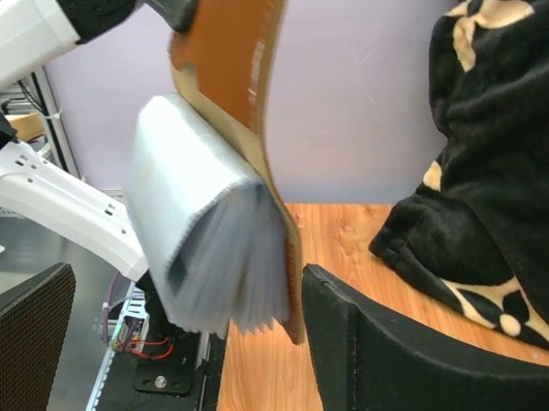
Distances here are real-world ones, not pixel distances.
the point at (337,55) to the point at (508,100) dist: 246 millimetres.
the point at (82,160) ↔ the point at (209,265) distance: 724 millimetres.
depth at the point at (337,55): 674 millimetres.
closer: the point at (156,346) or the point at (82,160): The point at (156,346).
